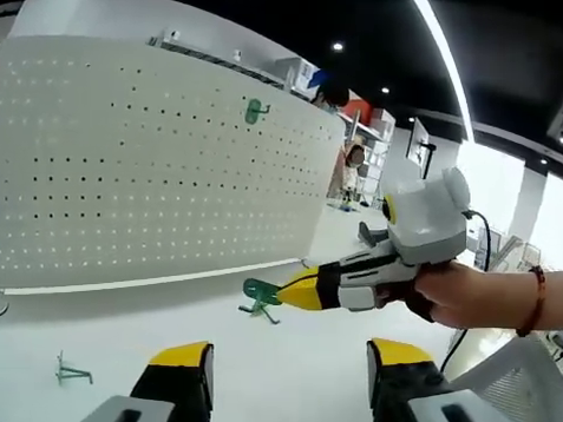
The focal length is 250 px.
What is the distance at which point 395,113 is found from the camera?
4.798m

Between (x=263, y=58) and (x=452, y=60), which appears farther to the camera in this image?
(x=263, y=58)

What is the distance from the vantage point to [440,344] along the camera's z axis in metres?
0.372

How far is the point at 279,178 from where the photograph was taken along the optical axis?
1.635ft

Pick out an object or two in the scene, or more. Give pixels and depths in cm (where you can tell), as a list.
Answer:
- white pegboard plate (138,163): 31.0 cm
- table (72,370)
- green wire hook (261,291)

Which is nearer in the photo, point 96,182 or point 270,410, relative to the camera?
point 270,410

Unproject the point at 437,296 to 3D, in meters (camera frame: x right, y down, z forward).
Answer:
(0.133, 0.071, 0.173)

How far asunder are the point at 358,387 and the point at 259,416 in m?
0.144

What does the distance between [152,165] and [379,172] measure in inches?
196.55

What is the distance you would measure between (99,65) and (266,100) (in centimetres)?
28.5

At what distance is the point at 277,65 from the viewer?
2.884m

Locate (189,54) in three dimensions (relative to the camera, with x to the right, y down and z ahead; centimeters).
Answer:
(-88.0, -151.4, 193.9)

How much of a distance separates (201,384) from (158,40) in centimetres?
230.4

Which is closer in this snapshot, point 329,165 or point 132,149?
point 132,149

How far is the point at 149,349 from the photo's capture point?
0.803 feet

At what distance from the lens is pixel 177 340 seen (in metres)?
0.279

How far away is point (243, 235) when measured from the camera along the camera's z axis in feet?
1.601

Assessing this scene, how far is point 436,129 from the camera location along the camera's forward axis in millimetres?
4750
